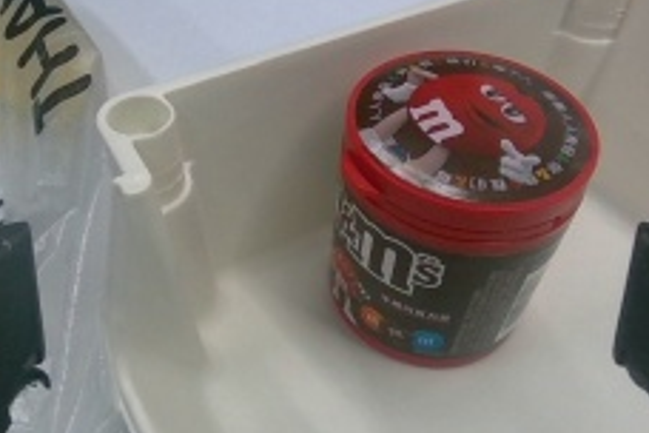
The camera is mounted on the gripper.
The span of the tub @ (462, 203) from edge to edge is 2.2 inches.
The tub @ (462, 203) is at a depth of 5.5 inches.
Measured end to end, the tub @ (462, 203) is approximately 3.5 inches.
